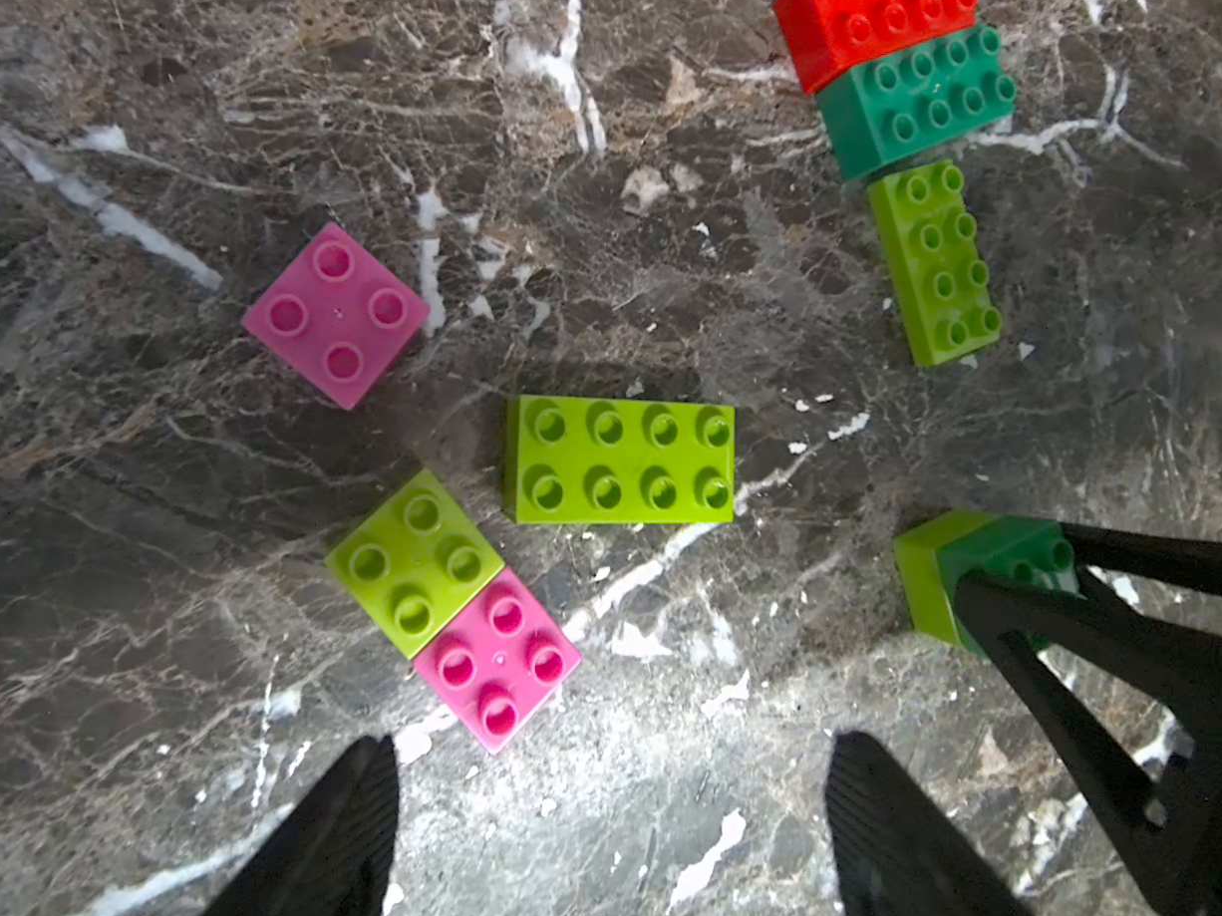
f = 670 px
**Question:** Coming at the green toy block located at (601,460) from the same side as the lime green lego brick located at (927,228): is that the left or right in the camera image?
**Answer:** right

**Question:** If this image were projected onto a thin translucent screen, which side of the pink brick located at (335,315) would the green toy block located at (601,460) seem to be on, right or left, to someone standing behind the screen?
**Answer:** left

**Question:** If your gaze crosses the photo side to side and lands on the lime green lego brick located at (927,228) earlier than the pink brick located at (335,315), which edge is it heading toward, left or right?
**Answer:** left

